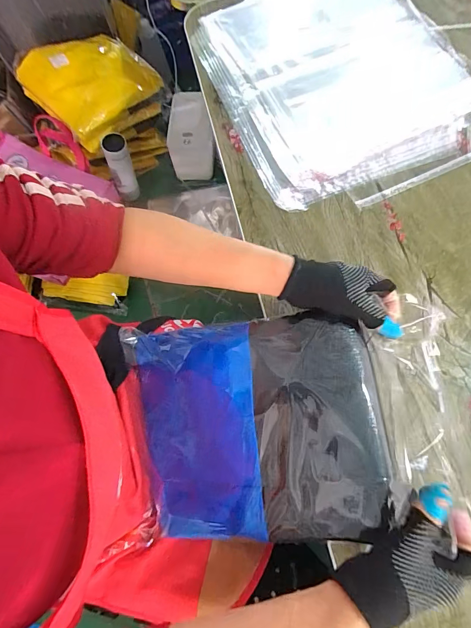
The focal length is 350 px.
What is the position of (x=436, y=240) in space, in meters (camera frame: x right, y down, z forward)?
(0.284, -0.104, 0.488)

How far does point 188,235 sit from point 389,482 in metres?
0.314

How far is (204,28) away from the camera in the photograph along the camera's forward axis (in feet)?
2.133

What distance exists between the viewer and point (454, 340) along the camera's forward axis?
17.42 inches

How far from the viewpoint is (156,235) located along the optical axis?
36.9cm

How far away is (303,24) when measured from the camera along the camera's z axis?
630 mm

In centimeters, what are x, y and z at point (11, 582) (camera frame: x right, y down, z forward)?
(-12.6, 15.1, 19.4)

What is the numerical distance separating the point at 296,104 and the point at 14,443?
60.5 cm

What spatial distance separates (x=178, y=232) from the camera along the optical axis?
0.368m

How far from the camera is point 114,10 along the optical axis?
0.966 meters

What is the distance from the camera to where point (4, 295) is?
0.728 ft

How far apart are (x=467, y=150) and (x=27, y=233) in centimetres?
61.5

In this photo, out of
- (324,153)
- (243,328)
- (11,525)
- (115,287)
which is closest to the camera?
(11,525)

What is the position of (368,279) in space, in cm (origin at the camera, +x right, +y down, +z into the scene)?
(14.4, -3.7, 37.5)

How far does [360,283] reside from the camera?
0.368 m

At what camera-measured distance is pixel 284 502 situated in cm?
33.6

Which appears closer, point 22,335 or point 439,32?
point 22,335

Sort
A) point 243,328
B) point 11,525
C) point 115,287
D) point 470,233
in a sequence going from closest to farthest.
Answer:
point 11,525, point 243,328, point 470,233, point 115,287

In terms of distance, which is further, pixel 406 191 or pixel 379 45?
pixel 379 45

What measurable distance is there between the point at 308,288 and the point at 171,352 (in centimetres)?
18.9

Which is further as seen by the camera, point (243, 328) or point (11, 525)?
point (243, 328)

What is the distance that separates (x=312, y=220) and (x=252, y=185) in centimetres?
11.2

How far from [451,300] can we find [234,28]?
598 mm
